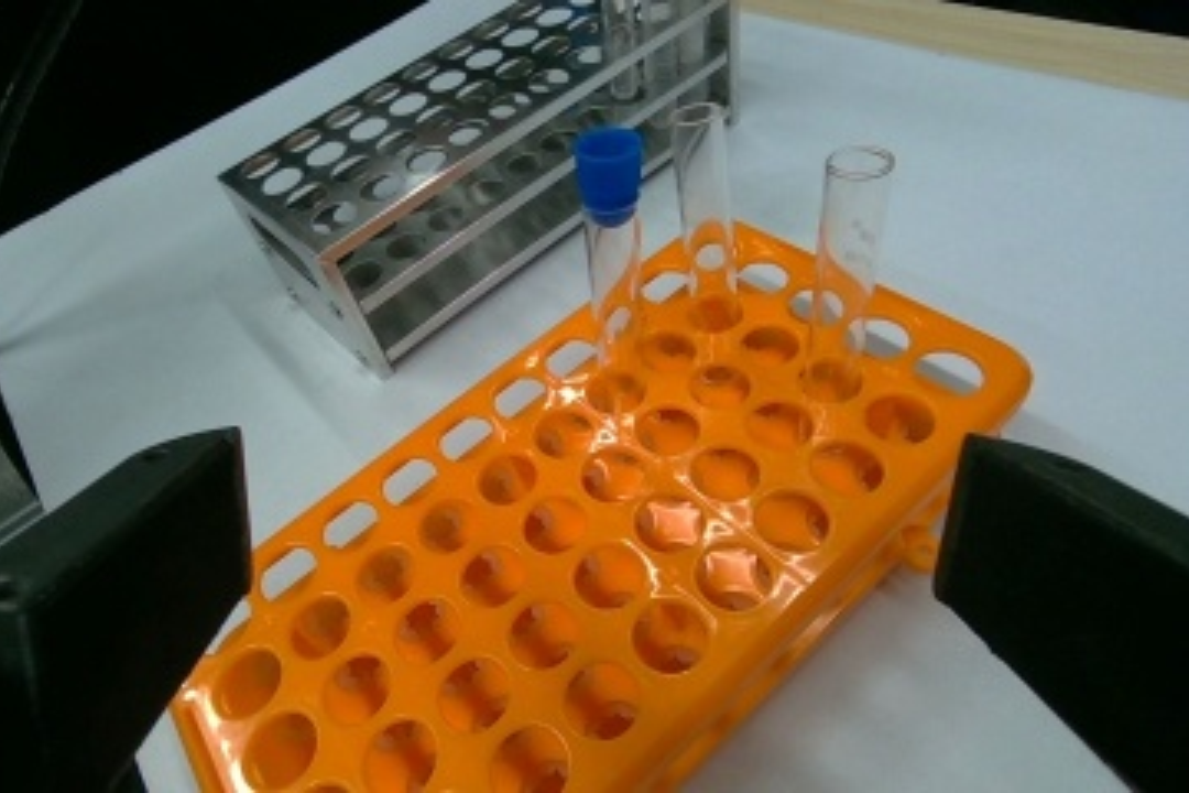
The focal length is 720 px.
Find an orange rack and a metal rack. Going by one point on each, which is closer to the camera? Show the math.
Orange rack: at (546, 599), depth ≈ 18.8 cm
Metal rack: at (407, 196), depth ≈ 28.5 cm
Depths: 18.8 < 28.5
Closer to the camera: orange rack
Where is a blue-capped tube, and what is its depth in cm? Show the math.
Position in the image: (609, 150)
Edges: (586, 246), (639, 246)
Size in the image = 639 - 586 = 53 px
True size ≈ 1.4 cm
Distance = focal length * true size / size in the image = 720 * 1.4 / 53 = 19.0 cm
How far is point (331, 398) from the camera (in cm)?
32.7
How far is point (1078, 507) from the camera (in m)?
0.070
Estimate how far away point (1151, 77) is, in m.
0.373
